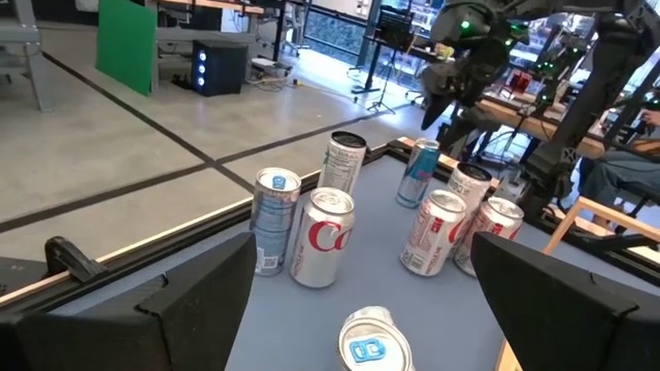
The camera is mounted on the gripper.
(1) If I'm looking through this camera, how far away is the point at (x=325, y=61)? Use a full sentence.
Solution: The distance between the lens and the point at (x=325, y=61) is 409.3 cm.
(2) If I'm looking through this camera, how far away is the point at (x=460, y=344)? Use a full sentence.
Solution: The distance between the lens and the point at (x=460, y=344) is 42.6 cm.
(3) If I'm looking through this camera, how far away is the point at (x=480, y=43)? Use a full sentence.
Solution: The distance between the lens and the point at (x=480, y=43) is 50.2 cm.
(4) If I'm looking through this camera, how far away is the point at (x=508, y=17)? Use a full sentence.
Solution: The distance between the lens and the point at (x=508, y=17) is 47.2 cm.
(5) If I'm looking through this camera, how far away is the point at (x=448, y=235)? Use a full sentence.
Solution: The distance between the lens and the point at (x=448, y=235) is 46.9 cm.
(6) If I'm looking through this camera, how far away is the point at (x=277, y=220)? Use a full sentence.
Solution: The distance between the lens and the point at (x=277, y=220) is 39.5 cm.
